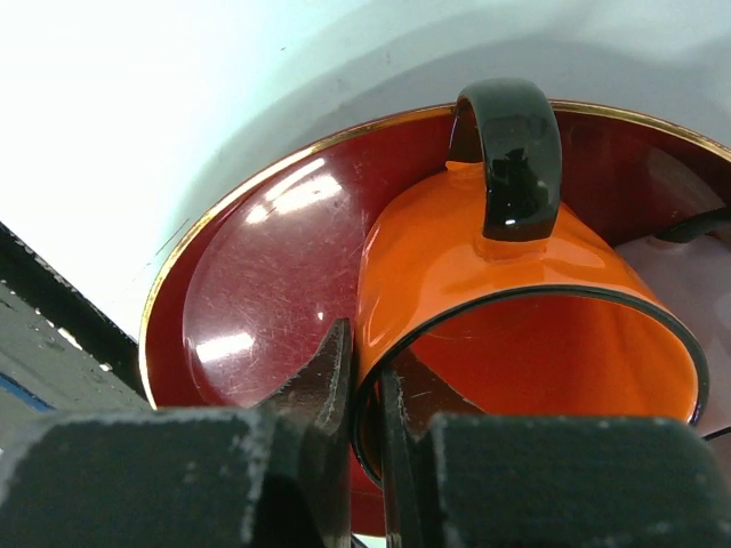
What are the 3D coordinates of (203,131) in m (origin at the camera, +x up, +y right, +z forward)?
(0.050, -0.058, 0.160)

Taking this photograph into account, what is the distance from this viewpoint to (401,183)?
162 mm

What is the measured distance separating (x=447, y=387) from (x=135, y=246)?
15.9 cm

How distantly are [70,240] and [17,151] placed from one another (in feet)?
0.13

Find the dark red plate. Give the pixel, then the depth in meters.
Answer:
(264,309), 0.205 meters

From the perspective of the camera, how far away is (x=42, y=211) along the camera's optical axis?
0.18 m

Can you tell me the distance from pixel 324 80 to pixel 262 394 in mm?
168

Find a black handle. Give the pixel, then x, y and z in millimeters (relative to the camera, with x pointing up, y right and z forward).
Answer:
(511,158), at (23, 30, 93)

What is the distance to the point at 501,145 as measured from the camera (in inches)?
3.66

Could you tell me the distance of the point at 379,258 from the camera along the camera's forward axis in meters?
0.14

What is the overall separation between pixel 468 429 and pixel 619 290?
79mm

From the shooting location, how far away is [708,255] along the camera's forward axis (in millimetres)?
169

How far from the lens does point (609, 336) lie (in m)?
0.14

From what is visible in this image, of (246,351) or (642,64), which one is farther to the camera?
(246,351)

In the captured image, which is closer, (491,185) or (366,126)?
(491,185)

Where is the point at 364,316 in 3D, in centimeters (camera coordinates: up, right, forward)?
(-1.3, 0.0, 12.4)

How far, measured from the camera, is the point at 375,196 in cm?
16.6

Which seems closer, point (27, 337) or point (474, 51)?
point (474, 51)

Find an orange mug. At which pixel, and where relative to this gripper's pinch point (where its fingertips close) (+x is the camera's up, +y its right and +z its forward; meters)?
(491, 287), offset (0.013, 0.029, -0.053)

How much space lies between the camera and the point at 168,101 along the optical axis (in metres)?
0.15
